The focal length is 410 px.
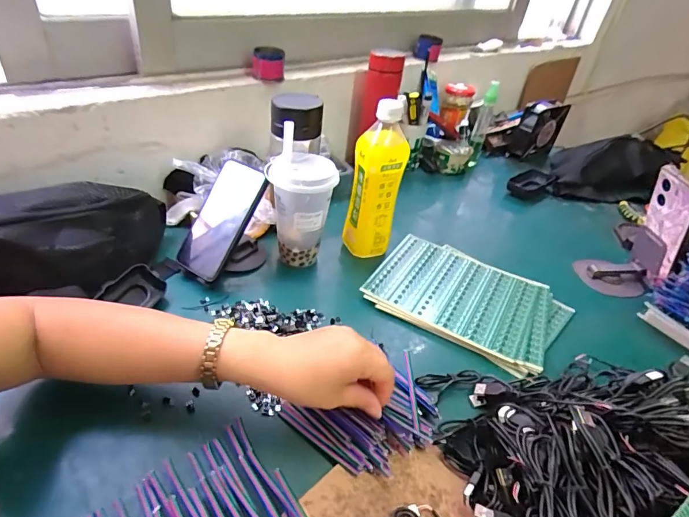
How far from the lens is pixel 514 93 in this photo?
1.12 metres

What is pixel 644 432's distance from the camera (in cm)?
35.0

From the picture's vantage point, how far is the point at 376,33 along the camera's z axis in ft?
2.65

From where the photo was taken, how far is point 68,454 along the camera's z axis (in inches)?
13.52

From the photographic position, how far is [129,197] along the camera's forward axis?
510 millimetres

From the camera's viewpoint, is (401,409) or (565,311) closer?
(401,409)

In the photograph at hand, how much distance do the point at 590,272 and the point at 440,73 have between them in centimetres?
53.4

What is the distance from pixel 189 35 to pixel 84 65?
22.1 centimetres

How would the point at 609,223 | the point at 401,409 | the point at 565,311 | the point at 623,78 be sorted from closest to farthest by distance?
the point at 401,409 < the point at 565,311 < the point at 609,223 < the point at 623,78

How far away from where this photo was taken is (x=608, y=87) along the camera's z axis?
1.53 metres

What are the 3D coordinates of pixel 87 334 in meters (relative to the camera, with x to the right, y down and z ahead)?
(-0.223, 0.066, 0.336)

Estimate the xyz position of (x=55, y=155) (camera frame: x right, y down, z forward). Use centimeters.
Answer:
(-38.7, -13.8, 51.3)

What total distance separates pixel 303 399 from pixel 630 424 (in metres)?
0.26

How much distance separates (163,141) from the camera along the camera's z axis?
611mm

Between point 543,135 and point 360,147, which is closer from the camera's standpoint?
point 360,147

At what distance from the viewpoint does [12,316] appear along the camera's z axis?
0.31 metres

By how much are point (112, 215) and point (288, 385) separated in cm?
32.6

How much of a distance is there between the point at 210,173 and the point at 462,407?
46.1cm

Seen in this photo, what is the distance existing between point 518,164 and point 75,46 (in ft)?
2.88

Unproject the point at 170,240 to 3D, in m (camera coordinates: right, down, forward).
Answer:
(-0.267, -0.028, 0.606)

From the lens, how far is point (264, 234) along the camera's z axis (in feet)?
2.14

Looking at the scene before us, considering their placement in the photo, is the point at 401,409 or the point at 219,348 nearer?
the point at 219,348

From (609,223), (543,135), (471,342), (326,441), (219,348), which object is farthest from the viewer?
(543,135)
